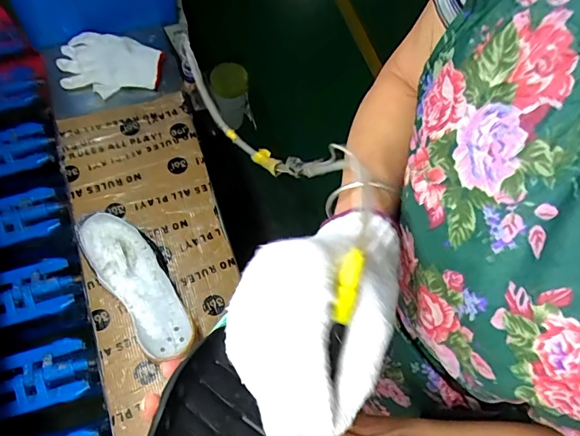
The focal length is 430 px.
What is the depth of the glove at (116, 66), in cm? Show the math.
Opposite edges: (56, 59), (158, 77)
Physical size ≈ 19.8 cm
Size in pixels = √((158 − 56)² + (77 − 59)²) = 104 px
Depth = focal length × physical size / size in pixels = 430 × 19.8 / 104 = 81.9 cm
